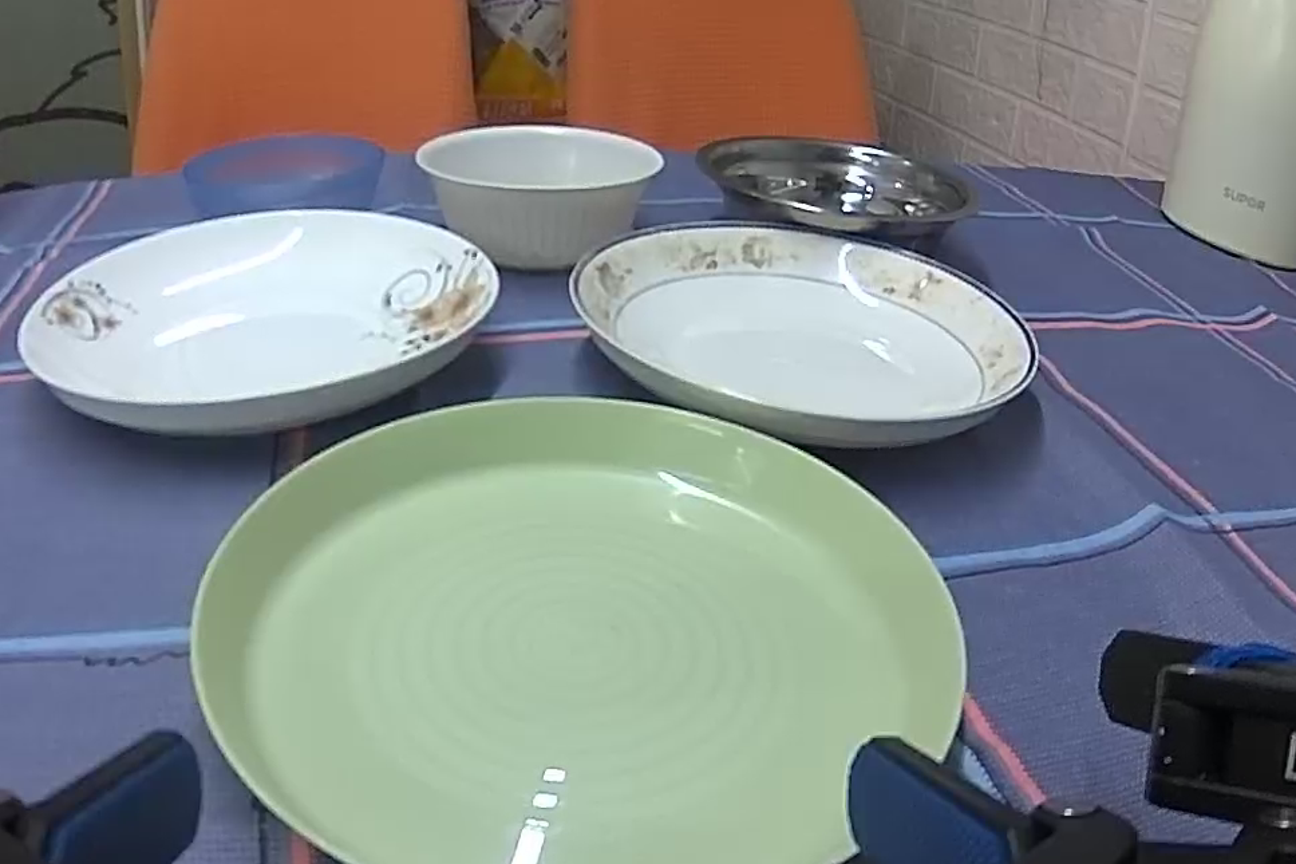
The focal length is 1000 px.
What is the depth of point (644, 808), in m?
0.197
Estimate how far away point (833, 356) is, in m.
0.371
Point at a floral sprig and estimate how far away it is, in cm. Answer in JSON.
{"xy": [430, 306], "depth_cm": 38.0}
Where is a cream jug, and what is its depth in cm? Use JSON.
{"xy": [1275, 94], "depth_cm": 49.0}
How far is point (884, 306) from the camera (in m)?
0.396
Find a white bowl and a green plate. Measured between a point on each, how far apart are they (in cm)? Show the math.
White bowl: at (541, 194), depth ≈ 39.9 cm
Green plate: at (579, 657), depth ≈ 23.5 cm
Offset across the image ≈ 16.3 cm
Depth offset = 39.9 - 23.5 = 16.4 cm
Straight-line distance = √(offset across the image² + depth offset²) = √(16.3² + 16.4²) = 23.1 cm
